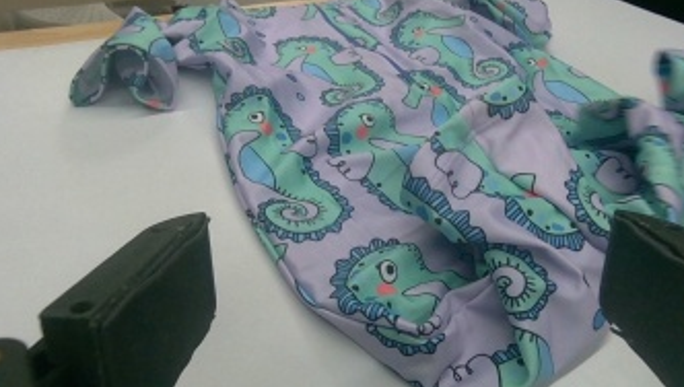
<question>Looking at this photo, what's the depth of the spot at pixel (15,307)?
1: 0.17m 2: 0.58m 3: 1.08m 4: 0.31m</question>
<answer>1: 0.17m</answer>
<question>Tell me the distance between the camera and the spot at pixel (50,62).
1: 0.32m 2: 0.47m</question>
<answer>1: 0.32m</answer>
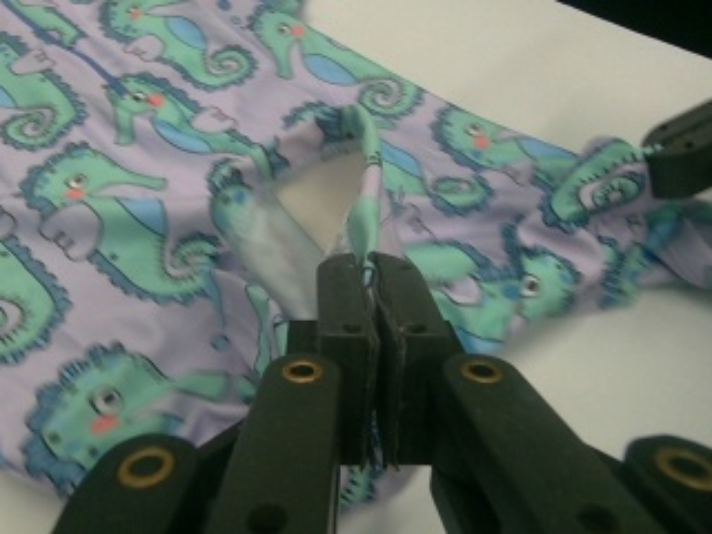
<question>Looking at this photo, what's the depth of the spot at pixel (639,116)?
1: 0.53m 2: 1.38m 3: 0.86m 4: 0.33m</question>
<answer>4: 0.33m</answer>
<question>Tell me the distance between the camera and the spot at pixel (67,205).
1: 0.38m 2: 0.11m 3: 0.20m 4: 0.06m</question>
<answer>3: 0.20m</answer>
